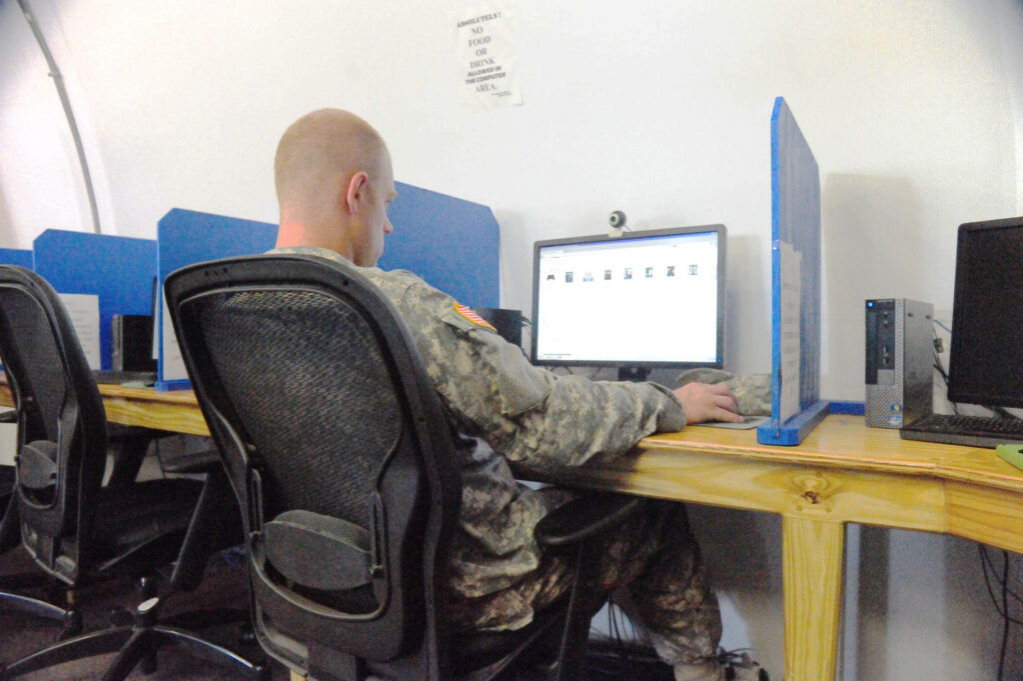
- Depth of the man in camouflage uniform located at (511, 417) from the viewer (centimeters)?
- approx. 146.6 cm
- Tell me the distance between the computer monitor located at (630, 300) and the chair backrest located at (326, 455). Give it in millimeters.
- approx. 1082 mm
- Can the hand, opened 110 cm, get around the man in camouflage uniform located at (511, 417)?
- yes
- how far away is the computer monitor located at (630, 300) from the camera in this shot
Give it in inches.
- approx. 87.8 in
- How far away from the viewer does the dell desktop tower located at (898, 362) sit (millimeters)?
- approx. 1666 mm
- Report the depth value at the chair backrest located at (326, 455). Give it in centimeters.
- approx. 137.9 cm
